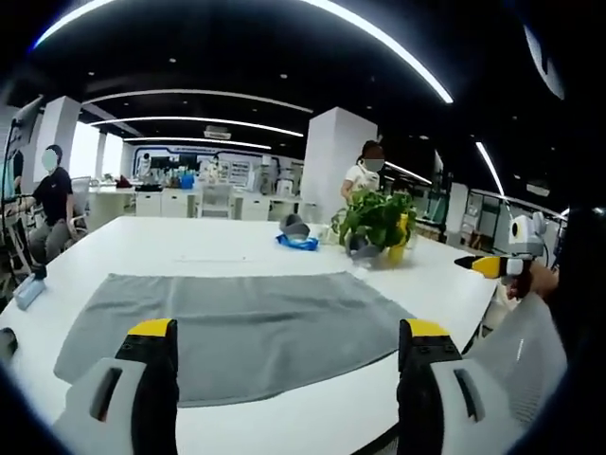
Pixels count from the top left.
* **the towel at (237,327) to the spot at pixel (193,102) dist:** 487.4 centimetres.
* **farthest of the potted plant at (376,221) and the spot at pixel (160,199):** The spot at pixel (160,199).
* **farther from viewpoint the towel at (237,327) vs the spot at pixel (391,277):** The spot at pixel (391,277).
